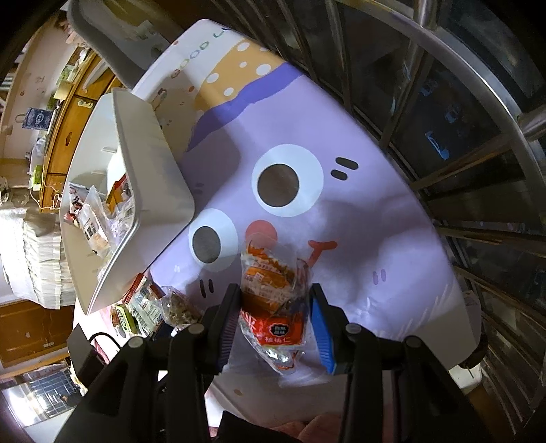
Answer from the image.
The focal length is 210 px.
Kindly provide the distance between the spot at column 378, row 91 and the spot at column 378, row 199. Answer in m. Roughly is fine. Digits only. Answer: 0.22
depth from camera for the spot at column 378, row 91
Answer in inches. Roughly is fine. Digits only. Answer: 9
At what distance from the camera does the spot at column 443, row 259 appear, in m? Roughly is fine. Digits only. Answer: 0.14
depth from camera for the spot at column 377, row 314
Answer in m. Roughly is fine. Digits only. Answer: 0.16
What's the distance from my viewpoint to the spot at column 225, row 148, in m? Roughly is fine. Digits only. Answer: 0.20
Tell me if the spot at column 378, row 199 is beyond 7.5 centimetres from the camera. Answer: Yes
